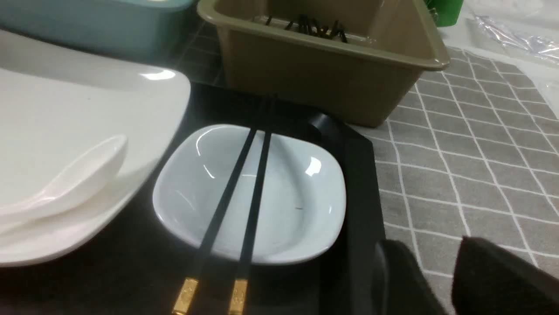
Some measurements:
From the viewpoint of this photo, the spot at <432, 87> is 50.1 cm away.
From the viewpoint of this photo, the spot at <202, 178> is 30.4 cm away.
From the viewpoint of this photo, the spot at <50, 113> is 33.3 cm away.
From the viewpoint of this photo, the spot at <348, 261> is 25.8 cm away.
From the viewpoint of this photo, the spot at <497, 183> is 37.0 cm away.
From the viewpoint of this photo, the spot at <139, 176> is 27.6 cm away.
